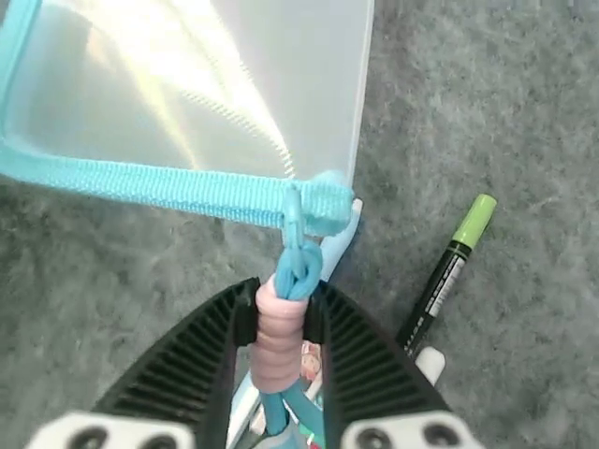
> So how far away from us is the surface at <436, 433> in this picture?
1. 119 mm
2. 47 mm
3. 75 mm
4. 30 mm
3. 75 mm
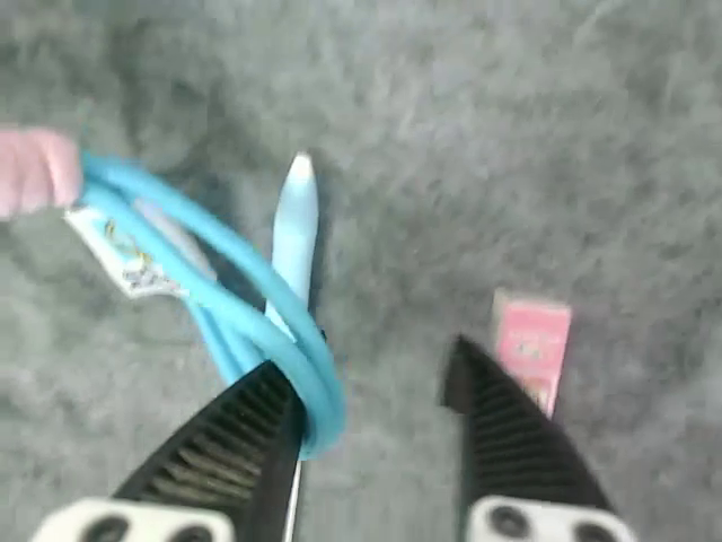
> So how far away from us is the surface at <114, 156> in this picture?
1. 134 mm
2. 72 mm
1. 134 mm
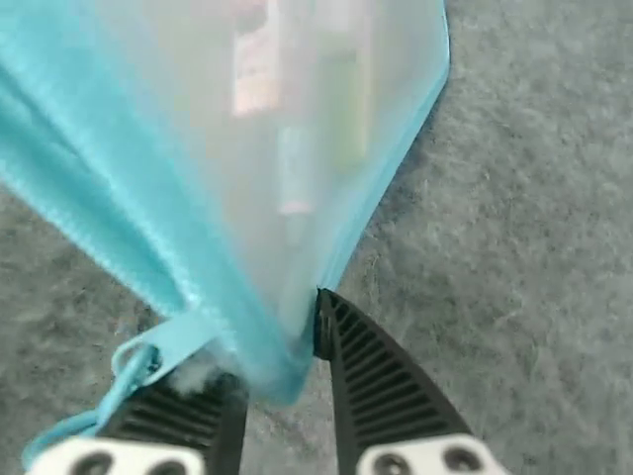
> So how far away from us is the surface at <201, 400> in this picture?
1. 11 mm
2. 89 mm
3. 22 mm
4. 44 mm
2. 89 mm
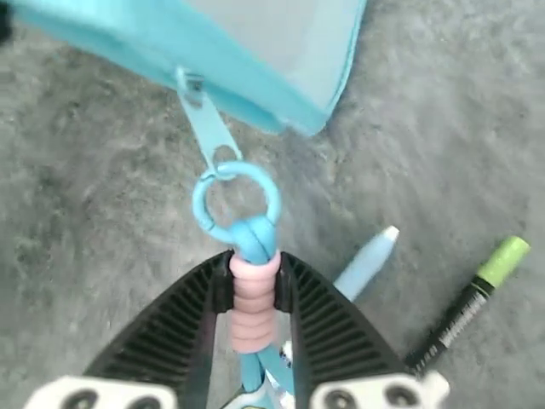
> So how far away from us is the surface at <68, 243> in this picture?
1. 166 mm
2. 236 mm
1. 166 mm
